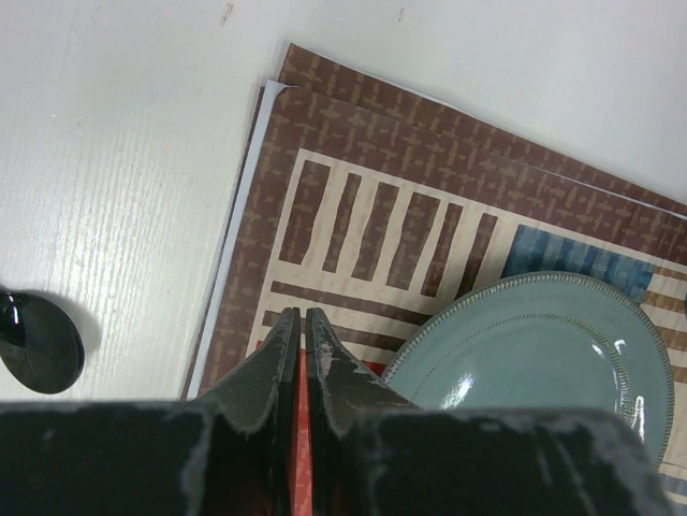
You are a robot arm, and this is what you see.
### Is it false that the plate at pixel (543, 341) sits left of the photo's centre?
Yes

### For a grab at the centre of this view, which way would the grab be too far relative to the plate at pixel (543, 341), right or left?
Left

